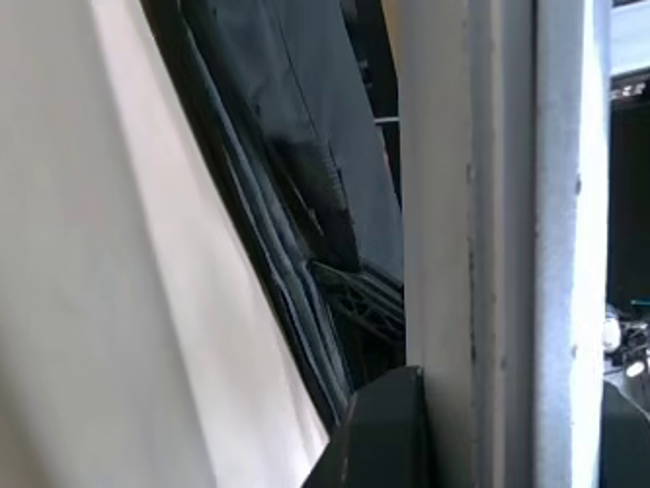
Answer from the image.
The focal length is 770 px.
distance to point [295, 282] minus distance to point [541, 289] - 335 mm
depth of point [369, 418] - 75 mm
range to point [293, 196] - 401 mm
